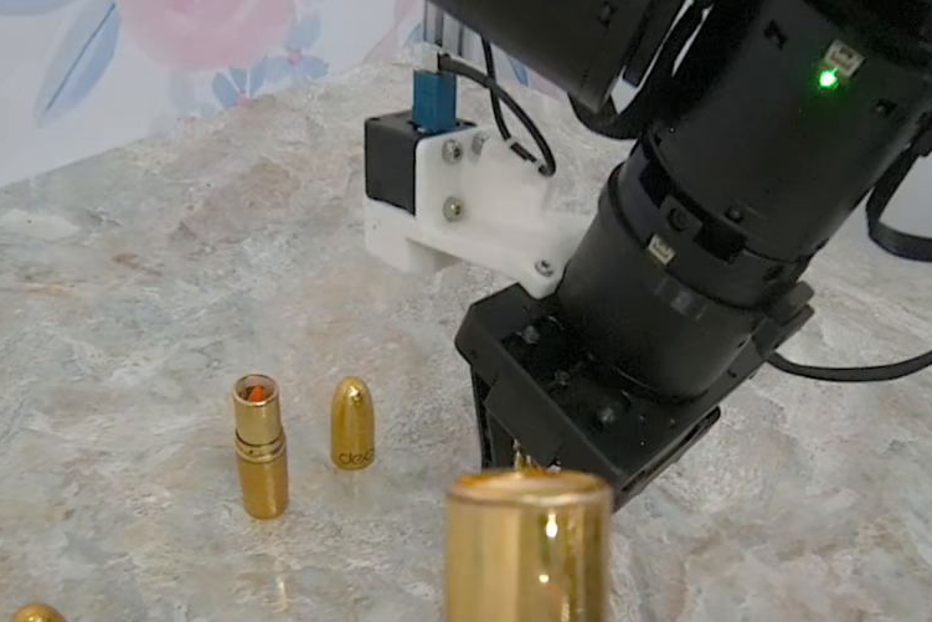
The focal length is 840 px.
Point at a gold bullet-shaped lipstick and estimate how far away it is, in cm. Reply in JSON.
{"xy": [256, 392], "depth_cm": 31.4}
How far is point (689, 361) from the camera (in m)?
0.23
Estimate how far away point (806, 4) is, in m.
0.17
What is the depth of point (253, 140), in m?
0.56
